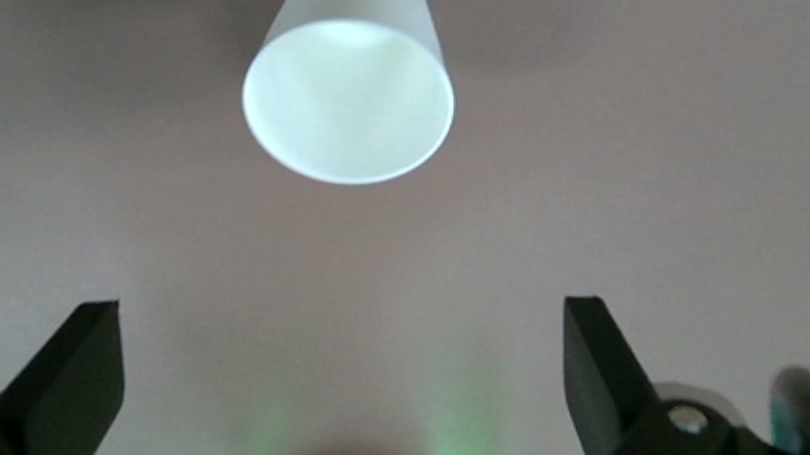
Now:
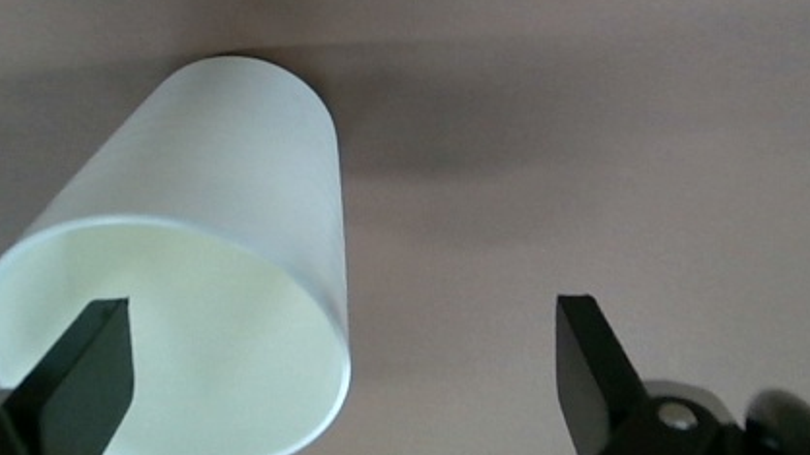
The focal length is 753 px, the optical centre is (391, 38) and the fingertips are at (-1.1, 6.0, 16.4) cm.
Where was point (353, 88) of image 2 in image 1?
out of view
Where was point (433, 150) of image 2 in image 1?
[486, 8]
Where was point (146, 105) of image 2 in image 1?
out of view
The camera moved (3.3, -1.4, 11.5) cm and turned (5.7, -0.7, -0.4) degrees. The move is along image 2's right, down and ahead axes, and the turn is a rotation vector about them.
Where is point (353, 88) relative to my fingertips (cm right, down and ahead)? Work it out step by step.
Same point in image 1: out of view, so can't triangulate
Depth by eye: about 21.4 cm
Right of the camera = (x - centre x) * depth / focal length = (353 - 391) * 21.4 / 753 = -1.1 cm
Down from the camera = (y - centre y) * depth / focal length = (88 - 38) * 21.4 / 753 = 1.4 cm
From the fingertips = (right, down, depth) - fingertips = (-1.1, 1.4, 21.4) - (-1.1, 6.0, 16.4) = (0.0, -4.6, 5.0) cm
Between the fingers? no
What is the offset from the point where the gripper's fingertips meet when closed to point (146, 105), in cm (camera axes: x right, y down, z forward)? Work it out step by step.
Same point in image 1: out of view, so can't triangulate
Depth by eye: about 19.4 cm
Right of the camera = (x - centre x) * depth / focal length = (146 - 391) * 19.4 / 753 = -6.3 cm
Down from the camera = (y - centre y) * depth / focal length = (105 - 38) * 19.4 / 753 = 1.7 cm
From the fingertips = (right, down, depth) - fingertips = (-6.3, 1.7, 19.4) - (-1.1, 6.0, 16.4) = (-5.2, -4.3, 3.0) cm
Between the fingers? no
